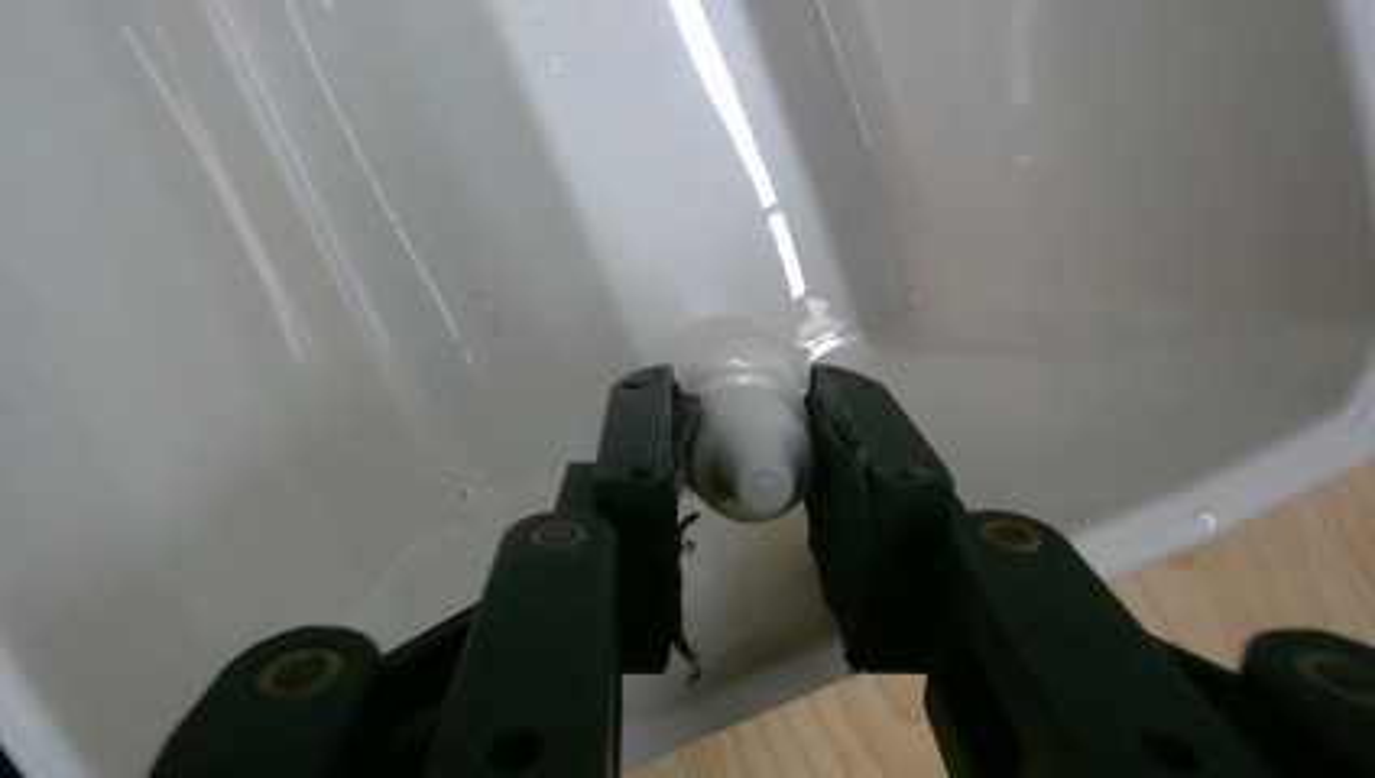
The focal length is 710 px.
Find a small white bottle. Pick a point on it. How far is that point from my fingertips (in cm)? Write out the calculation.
Where the fingertips would meet: pixel (741, 429), depth ≈ 11.2 cm
Small white bottle: pixel (741, 367), depth ≈ 11.1 cm
Ahead = object depth - fingertip depth = 11.1 - 11.2 = -0.1 cm
Right of the fingertips ≈ 0.0 cm
Down from the fingertips ≈ -1.0 cm
Total distance = √(ahead² + right² + down²) = √((-0.1)² + 0.0² + (-1.0)²) = 1.0 cm
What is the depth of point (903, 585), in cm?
7.8
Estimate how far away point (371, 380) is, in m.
0.200
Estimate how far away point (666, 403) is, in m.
0.097
